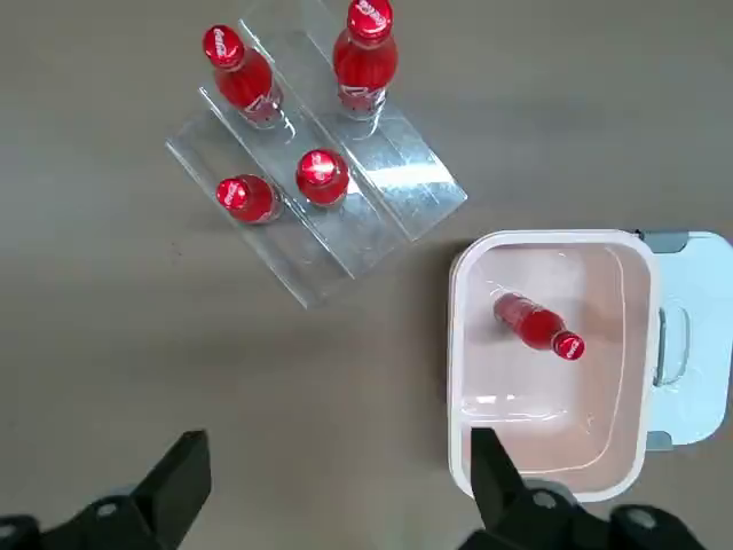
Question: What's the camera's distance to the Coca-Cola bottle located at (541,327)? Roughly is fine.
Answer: 514 mm

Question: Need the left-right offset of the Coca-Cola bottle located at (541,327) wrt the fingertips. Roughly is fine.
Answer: Right: 208 mm

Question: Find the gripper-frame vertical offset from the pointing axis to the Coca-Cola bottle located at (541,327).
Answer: Down: 45 mm

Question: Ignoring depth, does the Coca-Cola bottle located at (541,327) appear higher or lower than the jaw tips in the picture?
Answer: Higher

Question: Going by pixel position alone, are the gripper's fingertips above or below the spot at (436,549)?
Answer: Above

